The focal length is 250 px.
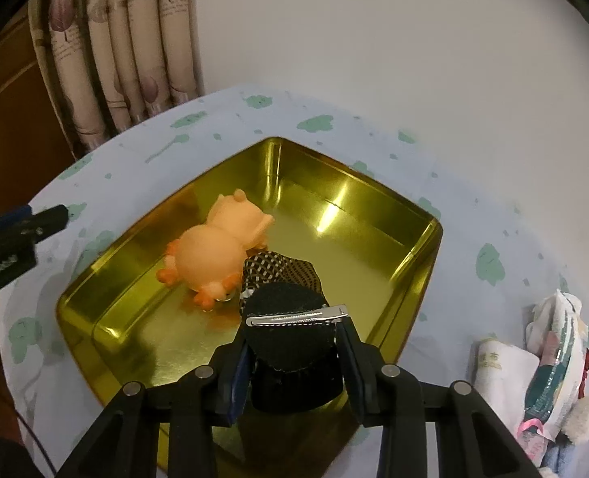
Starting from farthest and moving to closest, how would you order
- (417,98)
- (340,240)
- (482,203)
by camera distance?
1. (417,98)
2. (482,203)
3. (340,240)

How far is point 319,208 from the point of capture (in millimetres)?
235

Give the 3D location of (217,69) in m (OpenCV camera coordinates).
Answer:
(-0.205, -0.460, 0.534)

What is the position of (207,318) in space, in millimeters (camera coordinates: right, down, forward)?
(-62, 56, 165)

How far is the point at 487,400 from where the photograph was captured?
10.9 centimetres

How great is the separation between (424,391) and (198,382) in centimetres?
7.5

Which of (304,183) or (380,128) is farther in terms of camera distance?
(380,128)

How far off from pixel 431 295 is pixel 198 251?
186mm

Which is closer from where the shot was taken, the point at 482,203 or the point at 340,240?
the point at 340,240

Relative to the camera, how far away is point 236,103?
0.38 m

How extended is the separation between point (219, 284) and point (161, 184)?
165 mm

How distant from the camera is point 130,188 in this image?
0.23 metres

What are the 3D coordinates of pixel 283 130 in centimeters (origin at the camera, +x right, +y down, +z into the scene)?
(-1.6, -15.4, 33.0)

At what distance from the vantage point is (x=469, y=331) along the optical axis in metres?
0.17

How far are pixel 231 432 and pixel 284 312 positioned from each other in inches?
3.72

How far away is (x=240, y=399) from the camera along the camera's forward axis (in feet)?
0.23

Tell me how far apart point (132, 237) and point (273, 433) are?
0.507 ft

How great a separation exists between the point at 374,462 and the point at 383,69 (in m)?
0.46

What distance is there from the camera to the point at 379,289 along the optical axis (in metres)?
0.19

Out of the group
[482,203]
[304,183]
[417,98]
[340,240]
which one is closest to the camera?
[340,240]

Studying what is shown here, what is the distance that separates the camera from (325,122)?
352mm

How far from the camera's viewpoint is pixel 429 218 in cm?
17.8

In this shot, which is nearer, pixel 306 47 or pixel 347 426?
pixel 347 426
